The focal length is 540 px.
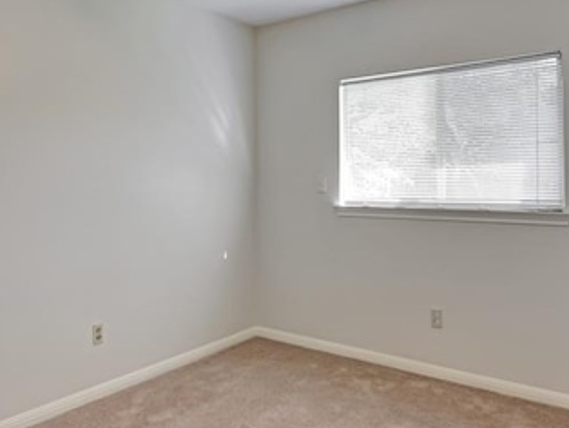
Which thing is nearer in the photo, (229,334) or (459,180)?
(459,180)

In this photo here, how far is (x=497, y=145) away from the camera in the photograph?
10.6ft

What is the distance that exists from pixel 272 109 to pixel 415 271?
1.56 m

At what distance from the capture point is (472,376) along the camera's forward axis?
132 inches

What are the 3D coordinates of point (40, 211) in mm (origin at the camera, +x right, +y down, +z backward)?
(-1253, -16, -2668)

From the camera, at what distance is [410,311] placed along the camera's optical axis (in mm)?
3554

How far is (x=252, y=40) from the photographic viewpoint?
411 centimetres

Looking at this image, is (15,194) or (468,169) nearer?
(15,194)

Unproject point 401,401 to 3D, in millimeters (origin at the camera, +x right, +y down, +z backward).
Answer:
(613, 1003, -3095)

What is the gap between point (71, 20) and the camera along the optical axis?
2.76 metres

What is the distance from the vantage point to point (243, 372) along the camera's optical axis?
11.3ft

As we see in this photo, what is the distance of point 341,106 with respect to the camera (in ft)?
12.4

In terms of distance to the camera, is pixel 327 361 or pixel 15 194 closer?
pixel 15 194

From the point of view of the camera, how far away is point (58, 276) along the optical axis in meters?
2.77

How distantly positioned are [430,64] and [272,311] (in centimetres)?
207

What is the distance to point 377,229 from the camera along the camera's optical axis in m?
3.65

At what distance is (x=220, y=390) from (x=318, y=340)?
100 cm

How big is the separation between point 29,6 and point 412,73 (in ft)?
7.45

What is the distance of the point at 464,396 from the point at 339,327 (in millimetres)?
921

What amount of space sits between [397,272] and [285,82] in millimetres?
1579

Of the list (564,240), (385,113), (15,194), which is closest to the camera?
(15,194)

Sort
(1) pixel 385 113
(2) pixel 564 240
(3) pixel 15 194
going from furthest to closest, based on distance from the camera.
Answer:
(1) pixel 385 113 → (2) pixel 564 240 → (3) pixel 15 194

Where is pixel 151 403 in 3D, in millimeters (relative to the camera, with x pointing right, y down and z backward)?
(-732, 1017, -2951)
